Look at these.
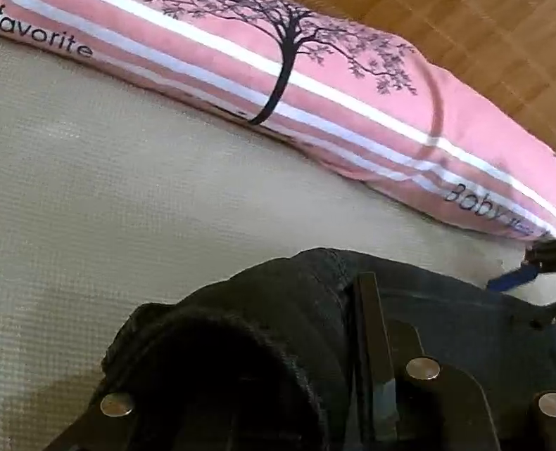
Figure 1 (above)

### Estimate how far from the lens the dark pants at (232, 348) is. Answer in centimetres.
Roughly 8.3 cm

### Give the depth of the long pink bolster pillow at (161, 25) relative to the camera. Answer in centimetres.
Roughly 23.0 cm

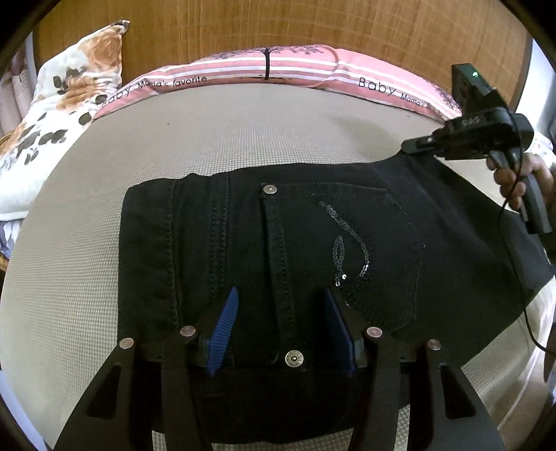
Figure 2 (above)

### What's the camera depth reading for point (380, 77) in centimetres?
Roughly 33.0 cm

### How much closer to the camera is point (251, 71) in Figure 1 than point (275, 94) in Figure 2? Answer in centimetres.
6.3 cm

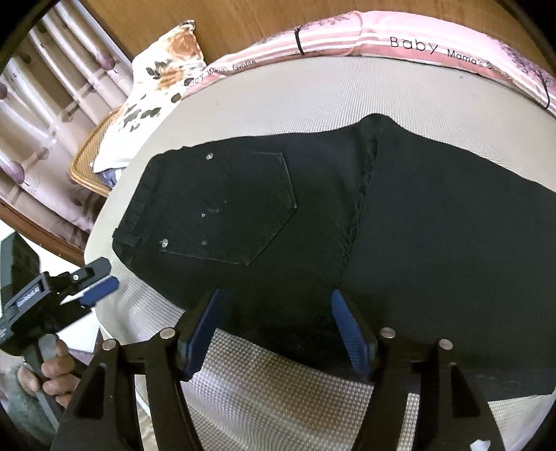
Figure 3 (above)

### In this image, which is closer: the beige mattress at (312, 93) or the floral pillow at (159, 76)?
The beige mattress

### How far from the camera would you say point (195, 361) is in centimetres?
Roughly 6.7 cm

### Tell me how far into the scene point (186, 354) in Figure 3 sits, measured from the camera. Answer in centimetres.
Roughly 6.4 cm

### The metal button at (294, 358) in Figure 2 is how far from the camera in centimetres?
Roughly 9.3 cm

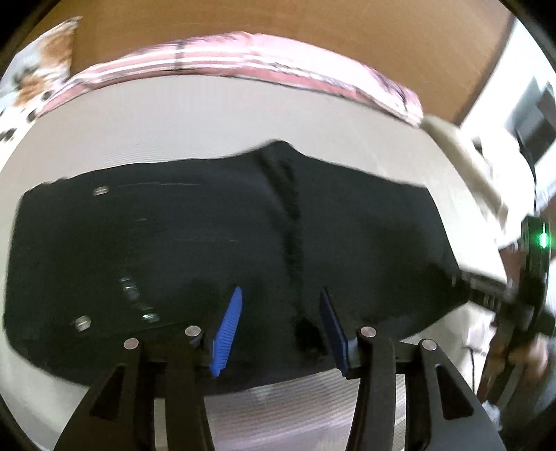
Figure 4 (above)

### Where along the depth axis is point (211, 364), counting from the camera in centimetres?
Roughly 6.1 cm

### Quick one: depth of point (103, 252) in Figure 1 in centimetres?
Roughly 20.1 cm

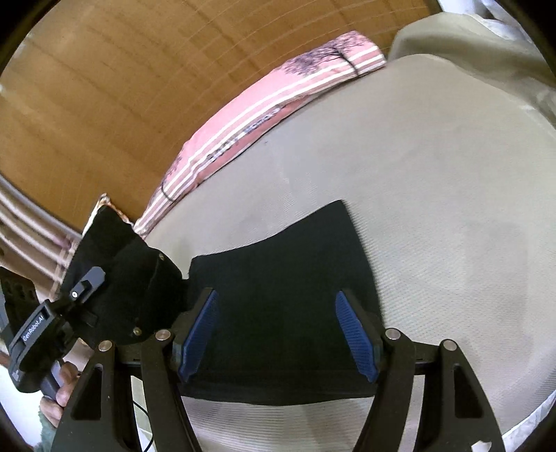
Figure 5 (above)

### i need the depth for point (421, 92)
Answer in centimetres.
Roughly 23.1 cm

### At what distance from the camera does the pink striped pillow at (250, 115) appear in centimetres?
Roughly 40.7 cm

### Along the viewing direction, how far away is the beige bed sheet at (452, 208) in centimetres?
Roughly 15.7 cm

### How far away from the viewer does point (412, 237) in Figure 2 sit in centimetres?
Roughly 14.5 cm

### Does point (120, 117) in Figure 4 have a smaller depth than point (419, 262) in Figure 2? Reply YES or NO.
NO

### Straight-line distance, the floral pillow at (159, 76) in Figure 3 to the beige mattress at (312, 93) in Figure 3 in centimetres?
Roughly 68.8 cm

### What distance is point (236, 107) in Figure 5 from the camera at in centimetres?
Roughly 41.8 cm

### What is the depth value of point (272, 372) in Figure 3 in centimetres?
Roughly 13.4 cm

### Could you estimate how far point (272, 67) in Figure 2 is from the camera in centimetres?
Roughly 32.1 cm

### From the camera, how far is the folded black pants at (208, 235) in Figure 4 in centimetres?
Roughly 17.3 cm

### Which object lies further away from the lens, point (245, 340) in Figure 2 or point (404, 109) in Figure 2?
Point (404, 109) in Figure 2

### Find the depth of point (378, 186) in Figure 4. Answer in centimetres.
Roughly 27.6 cm

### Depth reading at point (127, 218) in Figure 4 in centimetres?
Roughly 15.7 cm

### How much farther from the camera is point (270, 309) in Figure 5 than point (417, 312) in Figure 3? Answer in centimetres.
11.6 cm

